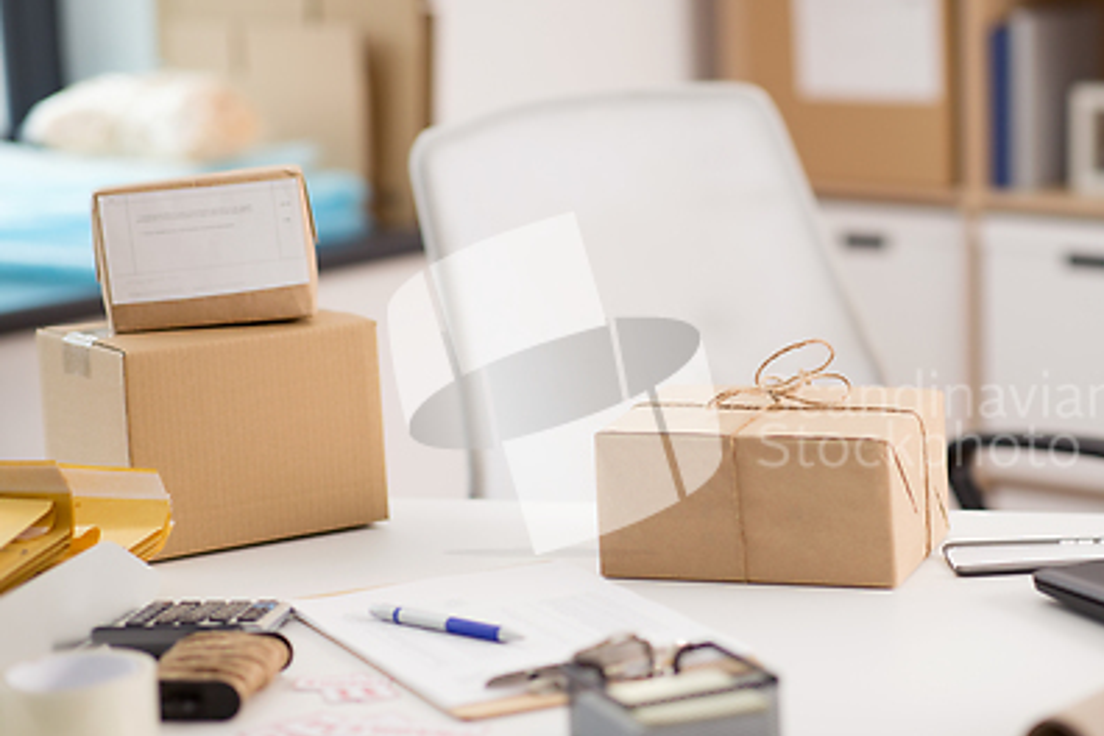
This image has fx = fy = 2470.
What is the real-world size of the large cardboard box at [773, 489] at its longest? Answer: Estimated 0.8 ft.
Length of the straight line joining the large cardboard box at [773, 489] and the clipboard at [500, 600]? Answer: About 0.7 ft apart.
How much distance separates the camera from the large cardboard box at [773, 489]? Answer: About 5.7 ft from the camera.
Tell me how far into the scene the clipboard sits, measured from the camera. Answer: Estimated at 5.7 ft.
